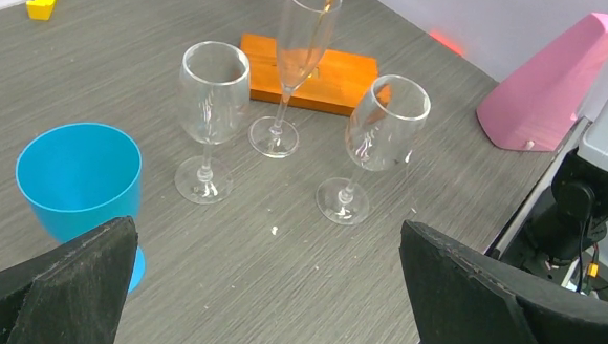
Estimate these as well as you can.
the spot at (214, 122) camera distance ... 411mm.
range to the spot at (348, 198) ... 566mm.
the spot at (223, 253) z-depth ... 482mm.
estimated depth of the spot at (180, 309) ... 436mm.
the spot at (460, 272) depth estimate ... 104mm.
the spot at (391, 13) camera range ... 855mm.
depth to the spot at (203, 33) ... 694mm.
